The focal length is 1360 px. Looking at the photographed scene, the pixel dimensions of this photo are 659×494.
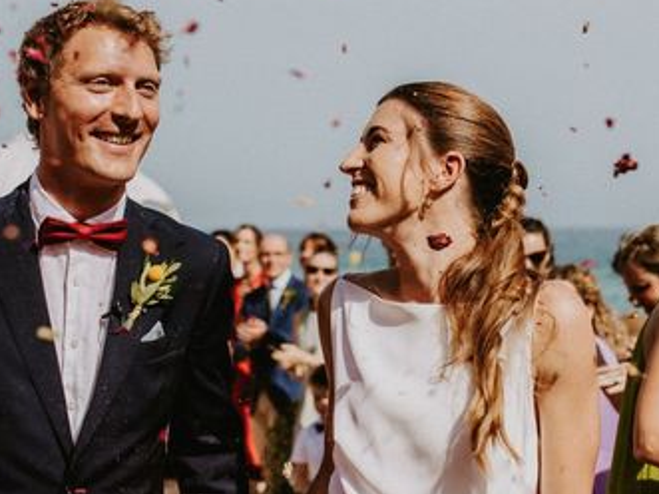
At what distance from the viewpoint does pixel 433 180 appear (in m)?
3.17

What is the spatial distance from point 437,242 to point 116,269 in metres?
0.76

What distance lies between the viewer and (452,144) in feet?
10.4

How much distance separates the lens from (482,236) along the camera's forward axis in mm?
3229

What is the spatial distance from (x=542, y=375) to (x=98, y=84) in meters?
1.22

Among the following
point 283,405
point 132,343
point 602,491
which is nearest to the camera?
point 132,343

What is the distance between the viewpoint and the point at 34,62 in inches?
129

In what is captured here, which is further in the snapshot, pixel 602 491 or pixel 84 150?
pixel 602 491

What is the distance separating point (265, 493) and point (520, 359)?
7508mm

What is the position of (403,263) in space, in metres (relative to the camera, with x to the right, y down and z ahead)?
(0.17, 0.04, 3.20)

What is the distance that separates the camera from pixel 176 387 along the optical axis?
129 inches

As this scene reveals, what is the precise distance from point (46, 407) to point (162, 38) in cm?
98

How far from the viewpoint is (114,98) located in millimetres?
3184

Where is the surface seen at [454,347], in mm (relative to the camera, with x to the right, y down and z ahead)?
(281, 225, 3046)

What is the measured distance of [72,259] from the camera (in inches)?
126

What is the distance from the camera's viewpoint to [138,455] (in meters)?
3.15

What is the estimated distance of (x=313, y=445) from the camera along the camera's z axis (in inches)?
325

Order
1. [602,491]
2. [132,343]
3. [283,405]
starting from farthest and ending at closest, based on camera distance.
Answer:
[283,405] → [602,491] → [132,343]

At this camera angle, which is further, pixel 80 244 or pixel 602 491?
pixel 602 491

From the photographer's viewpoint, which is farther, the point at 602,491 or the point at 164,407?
the point at 602,491

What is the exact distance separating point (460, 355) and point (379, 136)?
1.82 ft

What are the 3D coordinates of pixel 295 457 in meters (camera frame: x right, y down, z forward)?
(-0.21, 1.28, 8.31)

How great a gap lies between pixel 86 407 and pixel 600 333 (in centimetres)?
409
